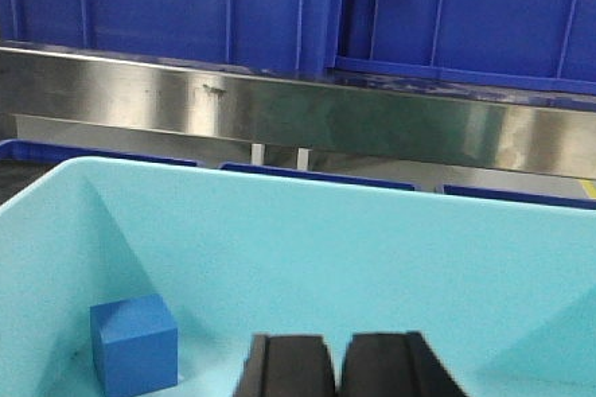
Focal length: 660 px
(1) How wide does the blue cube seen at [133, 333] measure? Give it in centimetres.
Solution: Approximately 3.9 centimetres.
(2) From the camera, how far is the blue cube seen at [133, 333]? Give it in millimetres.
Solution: It's roughly 314 millimetres from the lens.
